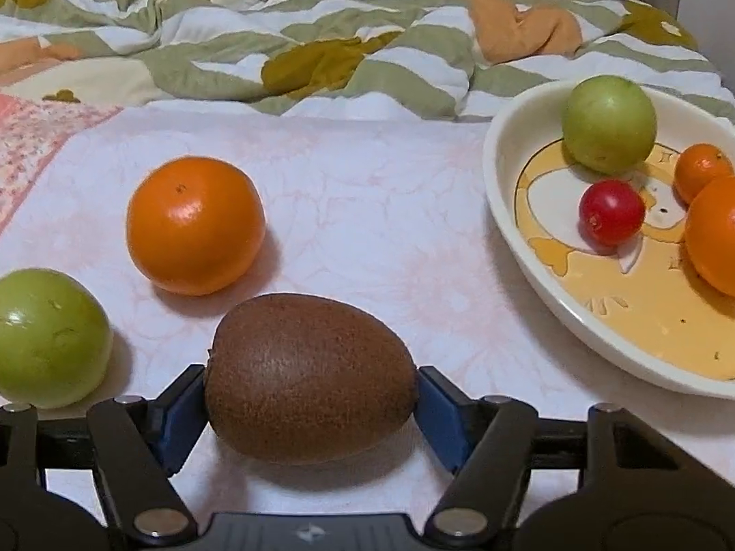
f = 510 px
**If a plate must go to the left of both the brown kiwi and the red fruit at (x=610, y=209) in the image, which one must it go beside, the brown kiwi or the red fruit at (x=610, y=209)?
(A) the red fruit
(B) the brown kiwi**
(B)

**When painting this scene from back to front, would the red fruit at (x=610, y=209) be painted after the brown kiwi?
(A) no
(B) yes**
(A)

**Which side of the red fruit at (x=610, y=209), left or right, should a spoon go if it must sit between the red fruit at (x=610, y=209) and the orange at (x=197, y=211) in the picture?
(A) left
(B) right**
(A)

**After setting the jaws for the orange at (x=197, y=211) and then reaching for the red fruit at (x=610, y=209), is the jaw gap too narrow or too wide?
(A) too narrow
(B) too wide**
(B)

